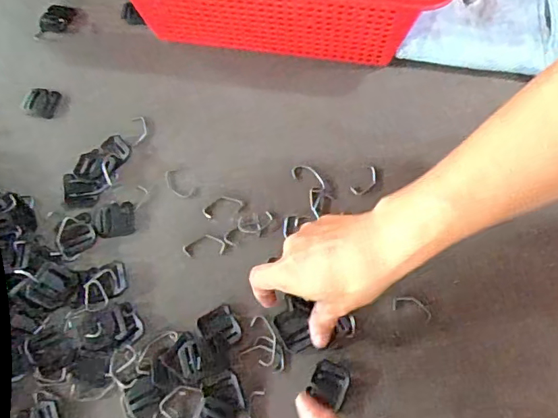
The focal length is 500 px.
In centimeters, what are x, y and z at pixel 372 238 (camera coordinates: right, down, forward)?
(6.0, 1.9, 31.8)

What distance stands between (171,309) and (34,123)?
0.238 metres

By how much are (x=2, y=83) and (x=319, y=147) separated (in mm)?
328

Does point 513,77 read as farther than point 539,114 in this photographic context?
Yes

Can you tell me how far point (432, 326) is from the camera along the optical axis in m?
0.415

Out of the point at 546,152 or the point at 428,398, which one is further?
the point at 428,398

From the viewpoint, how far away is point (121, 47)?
524mm

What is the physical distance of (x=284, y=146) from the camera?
47.5 centimetres

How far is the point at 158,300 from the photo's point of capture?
42.2 centimetres

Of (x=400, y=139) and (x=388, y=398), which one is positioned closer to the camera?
(x=388, y=398)

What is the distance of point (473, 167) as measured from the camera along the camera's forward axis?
0.287 meters

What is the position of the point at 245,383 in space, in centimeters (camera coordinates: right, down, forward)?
(-2.7, 14.0, 39.6)

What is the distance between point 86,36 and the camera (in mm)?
524

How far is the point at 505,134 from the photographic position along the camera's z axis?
0.918ft

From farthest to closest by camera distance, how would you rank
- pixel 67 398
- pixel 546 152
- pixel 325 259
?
1. pixel 67 398
2. pixel 325 259
3. pixel 546 152

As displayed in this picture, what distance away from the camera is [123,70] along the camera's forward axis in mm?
517

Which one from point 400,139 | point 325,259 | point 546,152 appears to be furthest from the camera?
point 400,139

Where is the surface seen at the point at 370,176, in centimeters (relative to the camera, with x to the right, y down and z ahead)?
(8.5, -3.0, 45.9)

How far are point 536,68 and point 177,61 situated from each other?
1.180 feet

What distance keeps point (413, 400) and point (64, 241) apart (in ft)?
1.063

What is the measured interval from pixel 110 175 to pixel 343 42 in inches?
9.93

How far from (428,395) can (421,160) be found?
20.5cm

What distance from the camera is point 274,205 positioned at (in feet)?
1.487
